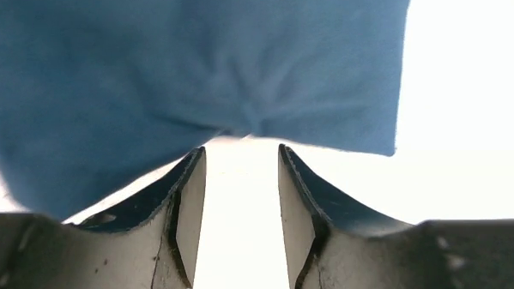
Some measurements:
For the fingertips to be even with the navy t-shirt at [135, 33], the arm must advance 3.1 cm.
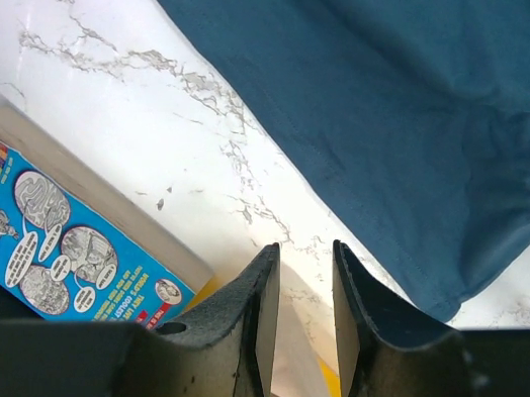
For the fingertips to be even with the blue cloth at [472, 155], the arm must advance 8.8 cm.
